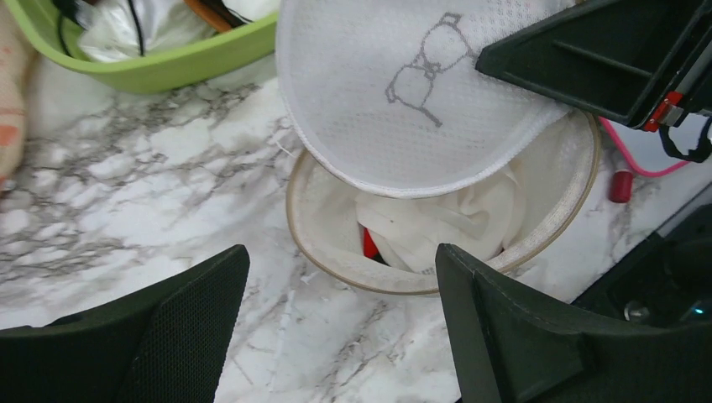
I want to know how far the surface at <18, 284> is from the camera. Reply in plain English.
Answer: The distance from the camera to the surface at <18, 284> is 30.9 centimetres.
What is the depth value of the surface at <498, 132>? Reply in plain English.
Answer: Seen from the camera, the surface at <498, 132> lies at a depth of 20.3 centimetres.
For this photo, is the surface at <659, 245> or the surface at <44, 104> closer to the camera? Reply in plain English.
Answer: Comparing how far the surface at <659, 245> and the surface at <44, 104> are from the camera, the nearer is the surface at <44, 104>.
Is the gap between the camera and the surface at <161, 130> smaller than 72 centimetres?
Answer: yep
Estimate depth: the surface at <433, 376>. Reply in plain English.
Answer: The range from the camera to the surface at <433, 376> is 34.8 centimetres.
